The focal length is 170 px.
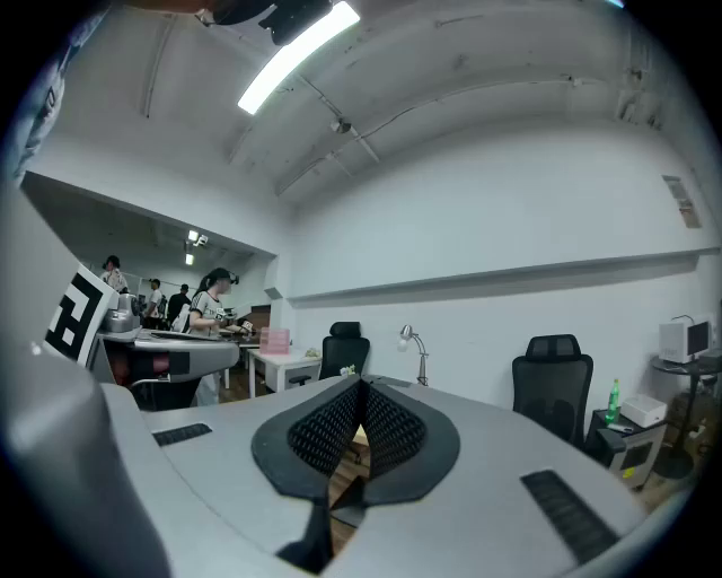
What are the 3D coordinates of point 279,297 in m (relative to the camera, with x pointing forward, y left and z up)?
(2.387, 1.238, -0.095)

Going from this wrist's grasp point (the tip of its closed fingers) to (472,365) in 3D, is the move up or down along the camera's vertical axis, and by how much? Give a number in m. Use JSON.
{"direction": "down", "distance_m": 0.493}

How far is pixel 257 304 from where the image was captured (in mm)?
3075

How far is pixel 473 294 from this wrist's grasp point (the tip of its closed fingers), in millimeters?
1359

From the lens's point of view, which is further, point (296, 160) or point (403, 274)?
point (296, 160)

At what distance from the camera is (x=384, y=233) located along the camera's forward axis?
157.4 centimetres

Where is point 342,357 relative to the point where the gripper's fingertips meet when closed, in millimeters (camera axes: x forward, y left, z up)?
(1466, 185, -586)

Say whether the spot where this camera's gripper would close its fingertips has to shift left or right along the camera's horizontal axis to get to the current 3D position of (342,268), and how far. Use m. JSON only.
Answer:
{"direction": "left", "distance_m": 0.206}

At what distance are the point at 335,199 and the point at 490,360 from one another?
244.6 cm

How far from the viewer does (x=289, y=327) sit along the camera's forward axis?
2.303 metres

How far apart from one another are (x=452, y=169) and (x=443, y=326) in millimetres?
1419

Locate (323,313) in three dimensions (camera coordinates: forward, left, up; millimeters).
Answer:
(2054, 482, -274)

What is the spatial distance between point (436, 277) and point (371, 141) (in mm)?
1723

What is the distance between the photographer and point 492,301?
3.516ft

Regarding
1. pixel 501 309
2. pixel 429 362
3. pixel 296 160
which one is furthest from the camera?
pixel 296 160

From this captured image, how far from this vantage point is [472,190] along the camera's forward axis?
1151 mm

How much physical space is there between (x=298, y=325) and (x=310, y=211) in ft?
5.669

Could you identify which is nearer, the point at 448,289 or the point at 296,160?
the point at 448,289

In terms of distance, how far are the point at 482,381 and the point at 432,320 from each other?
0.601 meters

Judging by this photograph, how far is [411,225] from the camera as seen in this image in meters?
1.426

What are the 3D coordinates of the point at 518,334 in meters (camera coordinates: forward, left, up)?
(0.923, -1.088, -0.304)

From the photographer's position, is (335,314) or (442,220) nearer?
(442,220)

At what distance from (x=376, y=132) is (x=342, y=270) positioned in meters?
1.609

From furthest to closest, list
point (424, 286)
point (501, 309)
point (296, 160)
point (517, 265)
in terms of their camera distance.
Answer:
point (296, 160)
point (424, 286)
point (501, 309)
point (517, 265)

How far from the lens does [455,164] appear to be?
126.6 cm

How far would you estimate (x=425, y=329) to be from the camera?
4.368ft

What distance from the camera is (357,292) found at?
1.810m
